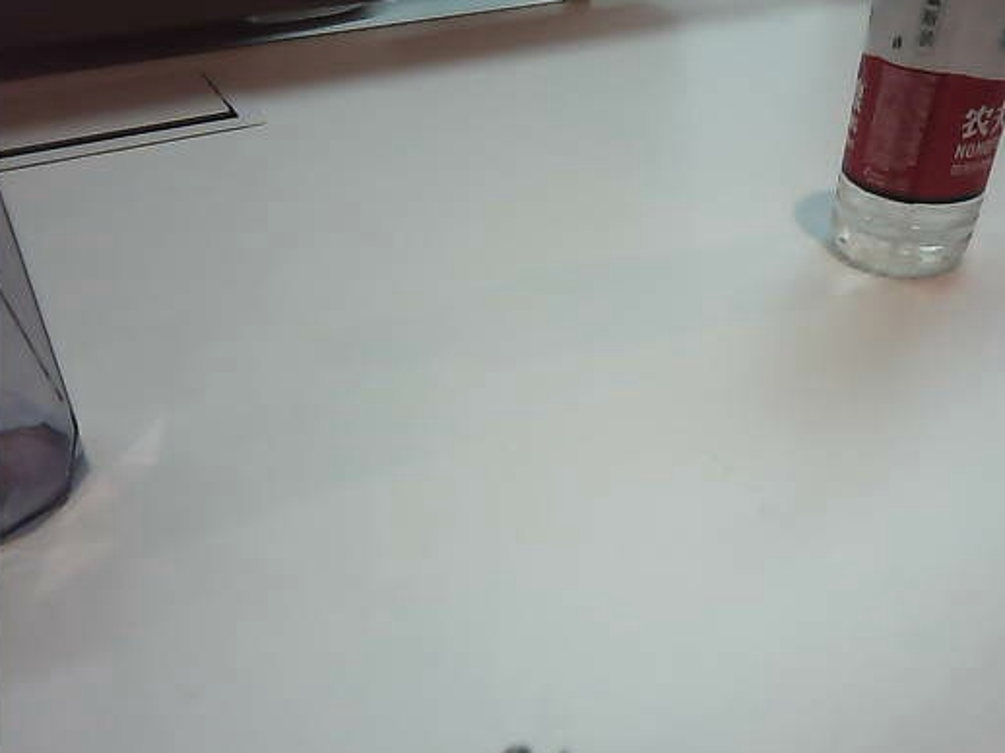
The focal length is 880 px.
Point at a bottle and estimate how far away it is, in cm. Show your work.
Position in the image: (951, 28)
Opposite edges: (854, 99), (1001, 129)
Size in the image = √((1001 − 854)² + (129 − 99)²) = 150 px
True size ≈ 6.4 cm
Distance from the camera = focal length × true size / size in the image = 880 × 6.4 / 150 = 37.5 cm
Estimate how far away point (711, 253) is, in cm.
43.6
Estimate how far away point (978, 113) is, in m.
0.373
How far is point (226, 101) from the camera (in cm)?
58.0
